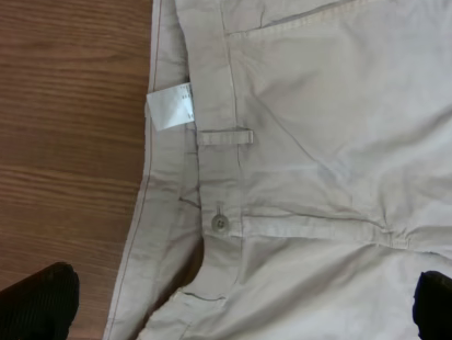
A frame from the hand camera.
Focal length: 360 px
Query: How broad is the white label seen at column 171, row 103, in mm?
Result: 43mm
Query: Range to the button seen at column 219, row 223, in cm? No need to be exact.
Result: 37cm
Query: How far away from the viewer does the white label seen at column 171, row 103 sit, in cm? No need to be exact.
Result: 35cm
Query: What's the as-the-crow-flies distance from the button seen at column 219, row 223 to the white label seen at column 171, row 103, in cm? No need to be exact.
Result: 13cm
